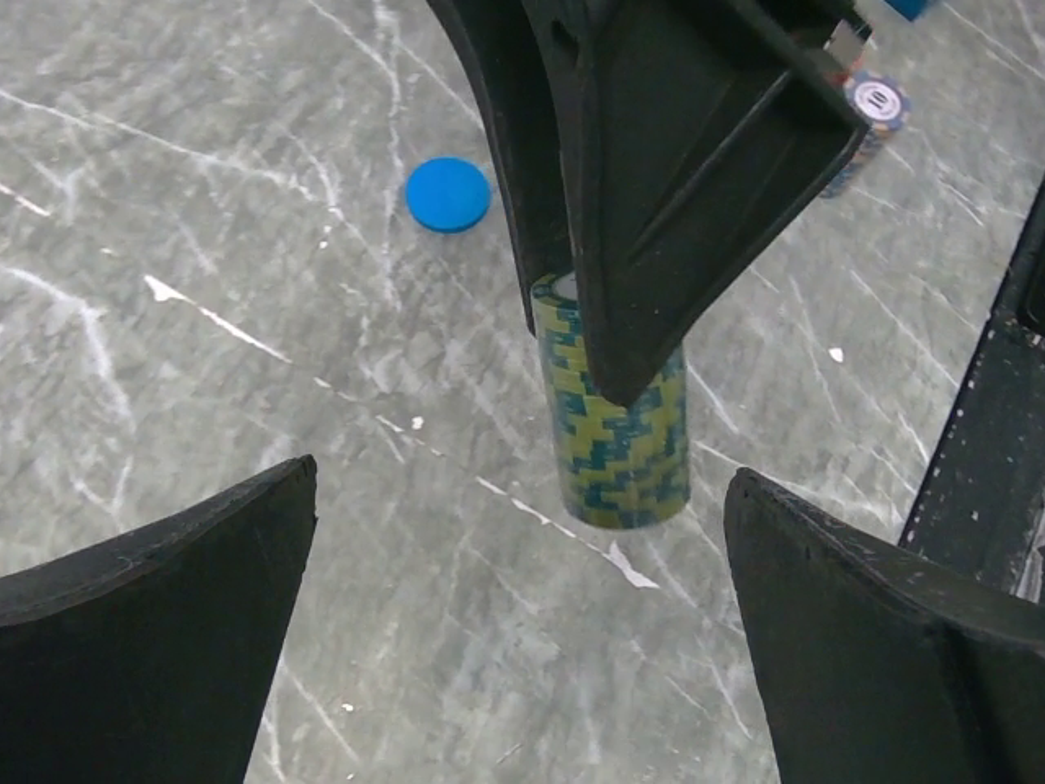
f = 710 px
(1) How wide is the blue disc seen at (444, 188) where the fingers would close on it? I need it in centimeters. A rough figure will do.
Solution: 5 centimeters
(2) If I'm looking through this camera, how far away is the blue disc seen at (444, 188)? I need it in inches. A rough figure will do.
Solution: 17 inches
